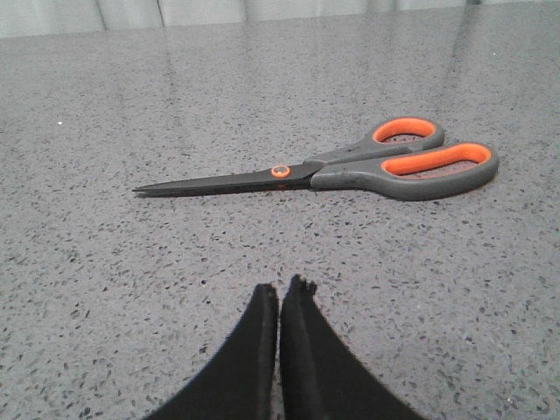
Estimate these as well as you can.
need to line the fingers up with the scissors @ (401, 161), which way, left or right? Tell me briefly. Answer: To reach the scissors @ (401, 161), the hand has to go right.
If the end effector travels 6 cm straight along where it's pointed, does it stop short of the scissors @ (401, 161)? (Y/N) Answer: Y.
